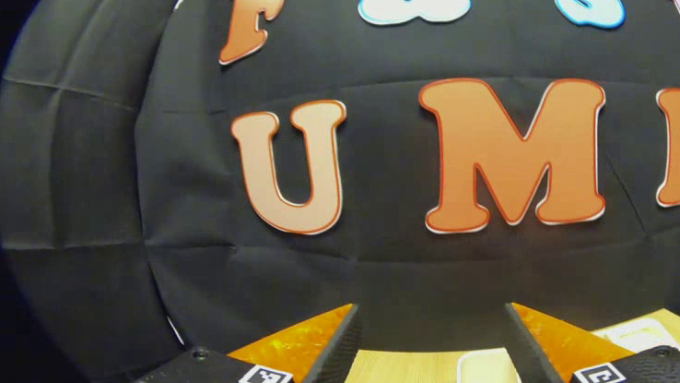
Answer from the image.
Report the point-to-point distance between pixel <394, 249> and pixel <180, 171>. In mm, please.

595 millimetres

Estimate the distance between the camera and pixel <521, 238>. In mm, please.

496 millimetres

How much farther than pixel <394, 249> is pixel <258, 256> from the camera (mm)?

152 millimetres

How far apart are pixel <411, 31> and pixel <258, 256> in real space, point to point (mm)?

705 millimetres

As seen in the photo, which lies farther from the camera: pixel <180, 171> or pixel <468, 277>?

pixel <180, 171>

Judge whether pixel <411, 31> lies more than 900 millimetres away from the camera.

no

What depth would a depth sensor at the camera report for pixel <542, 127> (mm)?

442 millimetres

